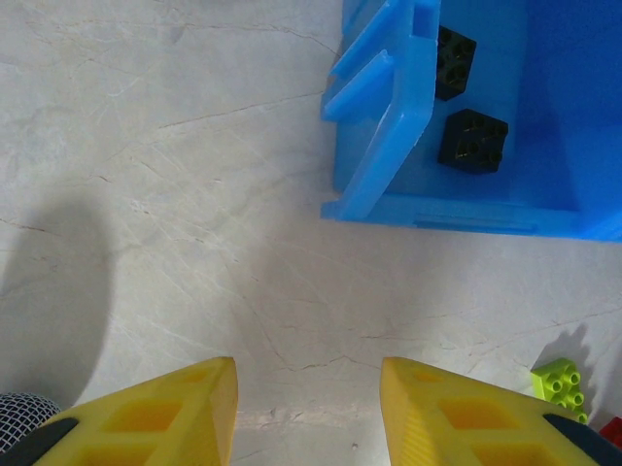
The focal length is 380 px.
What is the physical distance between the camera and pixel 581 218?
0.21 meters

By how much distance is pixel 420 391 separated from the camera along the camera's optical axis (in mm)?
71

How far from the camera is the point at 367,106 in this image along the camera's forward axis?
17.1cm

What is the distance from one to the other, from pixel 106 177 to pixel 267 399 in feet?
0.52

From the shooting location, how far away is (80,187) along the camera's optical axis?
0.20 metres

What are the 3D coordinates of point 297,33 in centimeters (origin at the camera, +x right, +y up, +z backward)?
(-0.4, 11.9, -22.4)

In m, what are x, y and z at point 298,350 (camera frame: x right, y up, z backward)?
(-0.004, -0.072, -0.234)

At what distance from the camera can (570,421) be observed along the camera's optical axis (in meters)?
0.06

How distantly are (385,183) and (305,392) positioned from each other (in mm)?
149

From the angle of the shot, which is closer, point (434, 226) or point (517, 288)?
point (434, 226)

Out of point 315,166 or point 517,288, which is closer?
point 315,166

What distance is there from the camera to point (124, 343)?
21.0cm

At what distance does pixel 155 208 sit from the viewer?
0.21 metres

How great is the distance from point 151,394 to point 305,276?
6.45 inches

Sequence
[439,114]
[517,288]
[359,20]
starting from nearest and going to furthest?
1. [359,20]
2. [439,114]
3. [517,288]

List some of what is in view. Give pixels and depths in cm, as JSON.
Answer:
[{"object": "bin", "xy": [389, 146], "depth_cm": 13.3}]

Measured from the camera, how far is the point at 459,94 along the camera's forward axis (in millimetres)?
232
